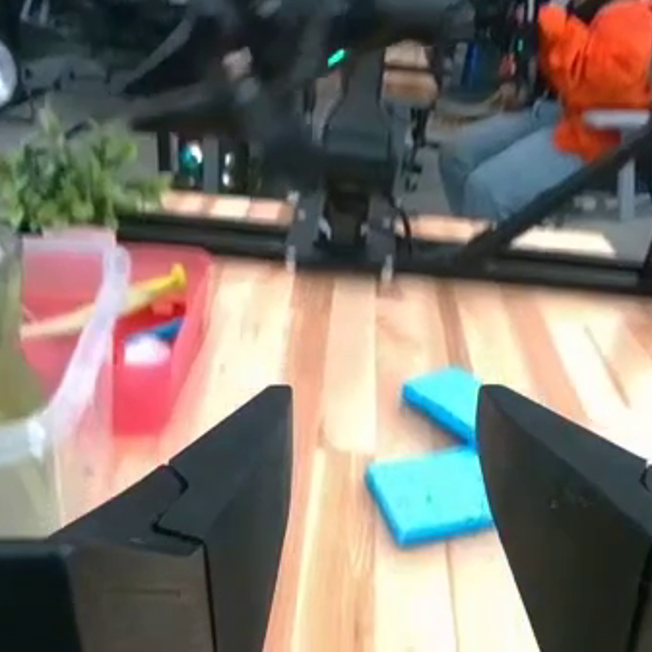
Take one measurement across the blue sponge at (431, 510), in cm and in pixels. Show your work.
Physical span ≈ 5.9 cm
Opposite edges: (419, 457), (438, 540)
Span in pixels = √((438 − 419)² + (540 − 457)²) = 85 px
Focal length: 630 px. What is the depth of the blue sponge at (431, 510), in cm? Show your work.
Distance = focal length × physical span ÷ span in pixels = 630 × 5.9 ÷ 85 = 43.7 cm
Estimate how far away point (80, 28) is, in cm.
348.6
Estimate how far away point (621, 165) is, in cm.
63.6
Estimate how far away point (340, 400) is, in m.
0.51
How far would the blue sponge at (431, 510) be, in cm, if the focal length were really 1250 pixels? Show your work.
Distance = focal length × physical span ÷ span in pixels = 1250 × 5.9 ÷ 85 = 86.8 cm
